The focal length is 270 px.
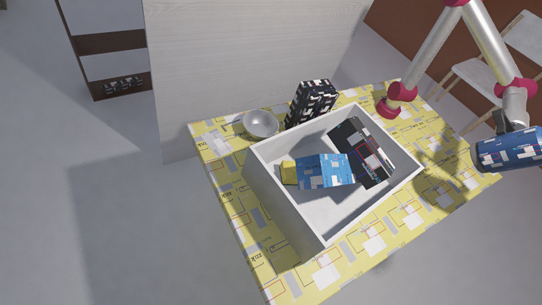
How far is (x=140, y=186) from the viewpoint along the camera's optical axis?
4.303ft

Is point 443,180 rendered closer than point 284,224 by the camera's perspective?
No

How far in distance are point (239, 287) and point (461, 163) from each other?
99.8 centimetres

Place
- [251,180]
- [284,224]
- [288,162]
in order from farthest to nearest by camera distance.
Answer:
[288,162]
[251,180]
[284,224]

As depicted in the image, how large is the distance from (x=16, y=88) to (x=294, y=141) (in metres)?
1.668

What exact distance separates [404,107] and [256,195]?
2.415 ft

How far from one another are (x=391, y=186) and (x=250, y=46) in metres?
0.731

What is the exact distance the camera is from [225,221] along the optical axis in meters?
1.316

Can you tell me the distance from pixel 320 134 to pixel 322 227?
28.3cm

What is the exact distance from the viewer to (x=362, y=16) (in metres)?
1.232

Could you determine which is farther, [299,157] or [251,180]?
[299,157]

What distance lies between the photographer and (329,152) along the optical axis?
79.8 centimetres

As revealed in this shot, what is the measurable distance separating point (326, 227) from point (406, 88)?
0.556m

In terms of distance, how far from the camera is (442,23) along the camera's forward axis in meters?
0.750

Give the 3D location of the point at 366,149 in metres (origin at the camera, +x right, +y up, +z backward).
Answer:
(0.218, 0.006, -0.609)

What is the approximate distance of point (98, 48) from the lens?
1355 millimetres

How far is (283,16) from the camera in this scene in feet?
3.340

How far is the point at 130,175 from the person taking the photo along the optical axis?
1332mm

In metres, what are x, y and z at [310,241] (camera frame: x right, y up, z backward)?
(0.079, -0.176, -0.527)

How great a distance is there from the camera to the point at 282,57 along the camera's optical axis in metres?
1.193

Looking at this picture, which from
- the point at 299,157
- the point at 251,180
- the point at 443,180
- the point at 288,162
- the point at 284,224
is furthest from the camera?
the point at 443,180

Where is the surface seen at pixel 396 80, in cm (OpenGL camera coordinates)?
(54.1, 31.2, -114.7)

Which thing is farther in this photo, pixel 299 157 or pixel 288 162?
pixel 299 157
